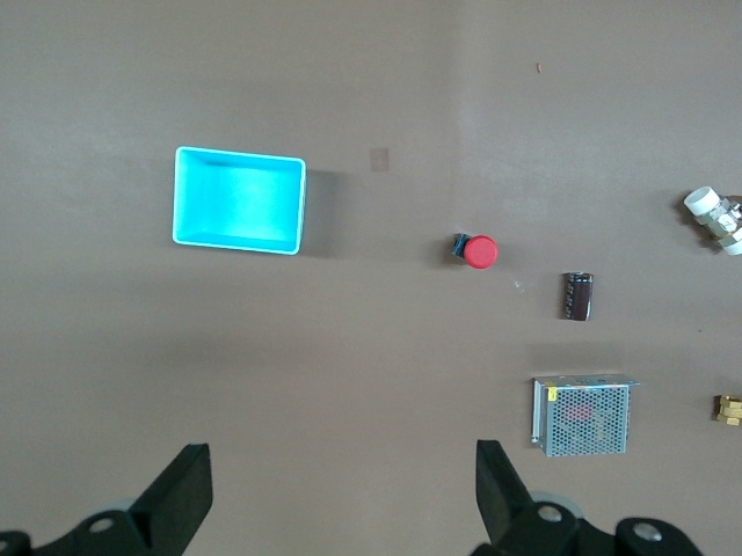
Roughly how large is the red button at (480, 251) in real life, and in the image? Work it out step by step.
Physical size ~ 3.9 cm
Edges: (469, 263), (493, 240)
Size in pixels = sqrt((493 - 469)**2 + (263 - 240)**2) = 33 px
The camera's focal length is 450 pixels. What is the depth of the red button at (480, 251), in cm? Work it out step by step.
Depth = focal length * physical size / size in pixels = 450 * 3.9 / 33 = 53.2 cm
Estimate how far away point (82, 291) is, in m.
0.58
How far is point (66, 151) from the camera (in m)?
0.56
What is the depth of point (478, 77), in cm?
55.9
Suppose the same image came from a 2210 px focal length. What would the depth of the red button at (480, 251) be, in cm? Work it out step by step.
Depth = focal length * physical size / size in pixels = 2210 * 3.9 / 33 = 261.2 cm
